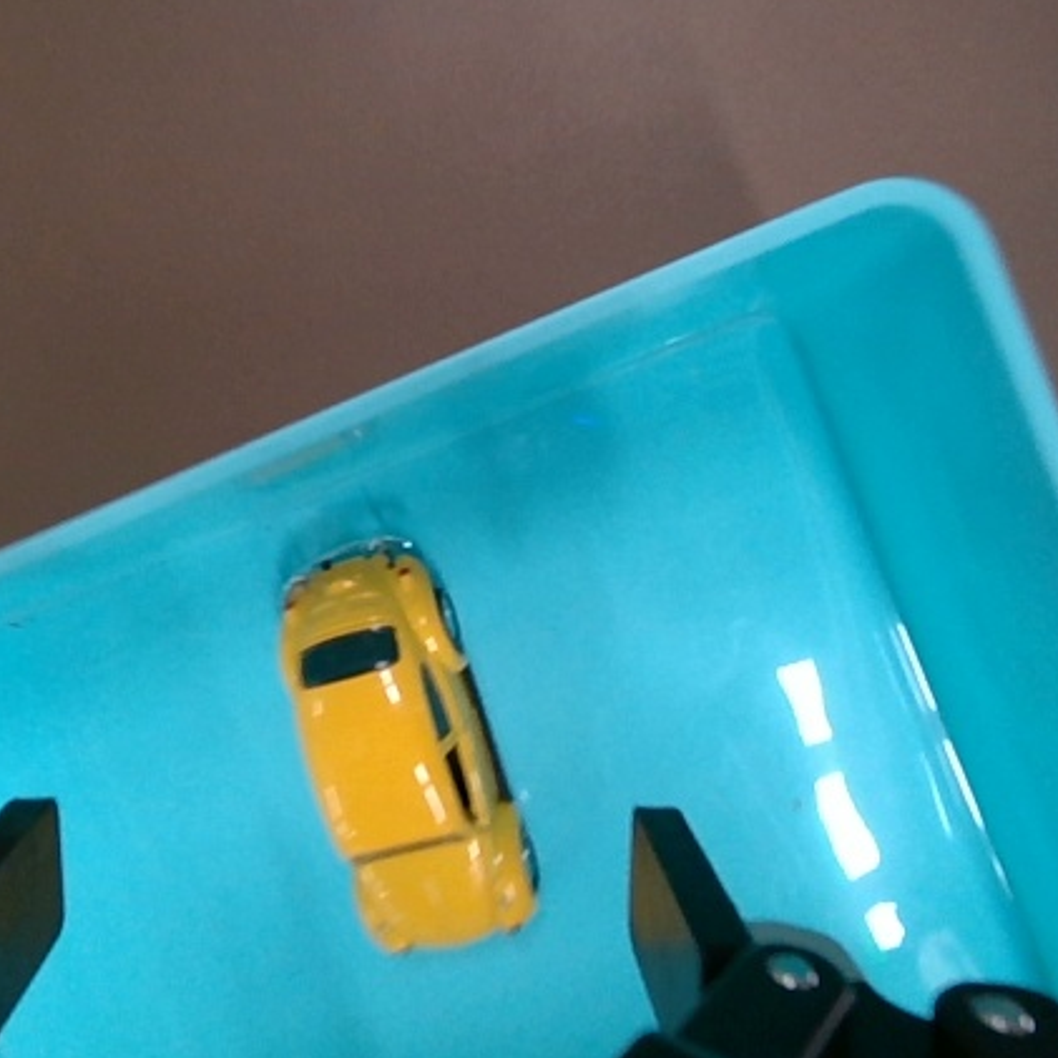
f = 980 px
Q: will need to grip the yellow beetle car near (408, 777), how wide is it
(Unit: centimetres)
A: 4.8 centimetres
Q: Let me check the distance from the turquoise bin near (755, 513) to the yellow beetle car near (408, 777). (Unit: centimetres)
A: 11.1 centimetres
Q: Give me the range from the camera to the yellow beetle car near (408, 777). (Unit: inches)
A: 9.4 inches
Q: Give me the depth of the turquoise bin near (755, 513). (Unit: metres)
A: 0.252 metres
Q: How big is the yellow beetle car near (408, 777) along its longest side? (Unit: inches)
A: 4.1 inches
